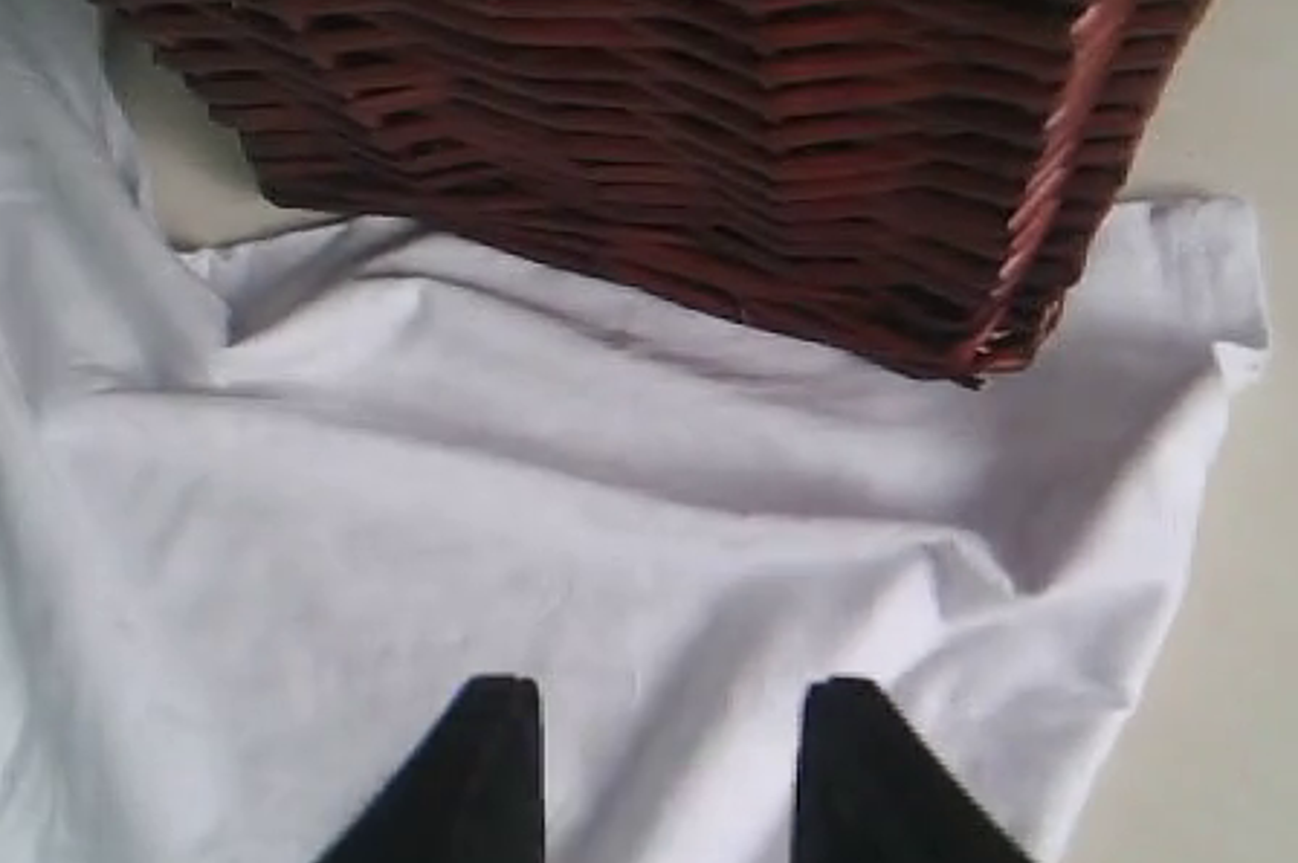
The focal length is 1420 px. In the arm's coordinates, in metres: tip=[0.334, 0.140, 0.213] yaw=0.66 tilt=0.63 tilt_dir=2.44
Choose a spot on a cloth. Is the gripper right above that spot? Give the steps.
Cloth: pixel (198, 519)
Where the gripper would land: (793, 774)
Error right in the picture: about -0.155 m
Error up in the picture: about 0.062 m
Picture right, in the arm's axes = (cos(yaw), sin(yaw)) = (cos(0.66), sin(0.66)) = (0.790, 0.613)
Picture up, in the arm's axes = (-sin(yaw), cos(yaw)) = (-0.613, 0.790)
Move = error right * picture right + error up * picture up = -0.155 * (0.790, 0.613) + 0.062 * (-0.613, 0.790) = (-0.160, -0.046) m
New position = tip + move = (0.334, 0.140) + (-0.160, -0.046) = (0.174, 0.094) m
Distance to move = sqrt((-0.160)^2 + (-0.046)^2) = 0.166 m
Lined up (within 0.02 m)? 0.166 >= 0.02, so no
